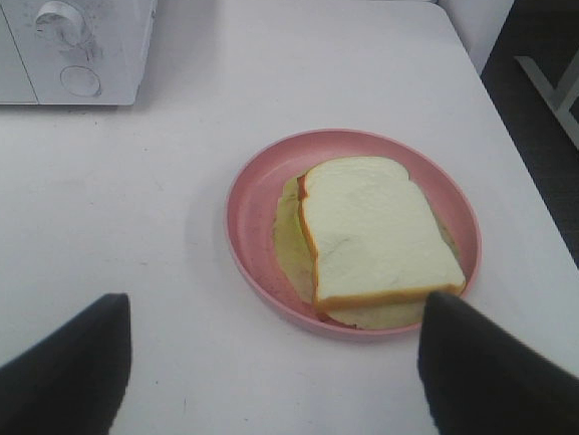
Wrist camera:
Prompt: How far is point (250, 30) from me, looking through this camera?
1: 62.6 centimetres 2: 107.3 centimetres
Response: 1

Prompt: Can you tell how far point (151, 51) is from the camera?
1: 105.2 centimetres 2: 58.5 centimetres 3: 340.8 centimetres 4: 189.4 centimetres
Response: 2

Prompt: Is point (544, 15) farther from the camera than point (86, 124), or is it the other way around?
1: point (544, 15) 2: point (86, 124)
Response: 1

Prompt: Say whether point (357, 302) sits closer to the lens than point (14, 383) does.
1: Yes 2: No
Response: 2

